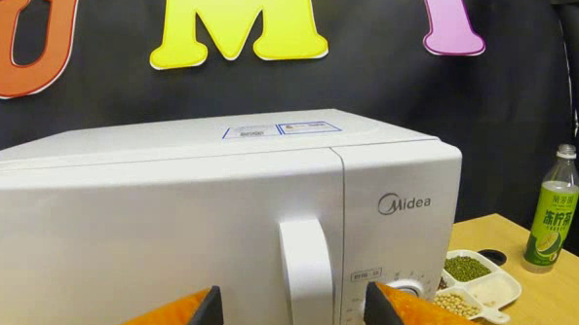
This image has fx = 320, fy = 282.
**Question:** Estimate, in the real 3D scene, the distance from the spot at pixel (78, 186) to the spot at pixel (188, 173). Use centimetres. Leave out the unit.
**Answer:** 6.1

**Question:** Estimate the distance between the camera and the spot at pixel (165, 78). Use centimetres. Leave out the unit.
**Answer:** 51.4

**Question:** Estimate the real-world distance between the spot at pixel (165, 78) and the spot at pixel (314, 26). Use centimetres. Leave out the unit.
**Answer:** 30.4

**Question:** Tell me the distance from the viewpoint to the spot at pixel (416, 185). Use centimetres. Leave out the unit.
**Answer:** 15.2

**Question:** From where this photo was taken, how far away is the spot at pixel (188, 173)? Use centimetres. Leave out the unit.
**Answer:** 14.0

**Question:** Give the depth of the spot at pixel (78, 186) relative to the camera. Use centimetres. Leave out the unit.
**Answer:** 13.2

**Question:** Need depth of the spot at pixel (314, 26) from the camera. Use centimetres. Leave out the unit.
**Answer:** 55.3

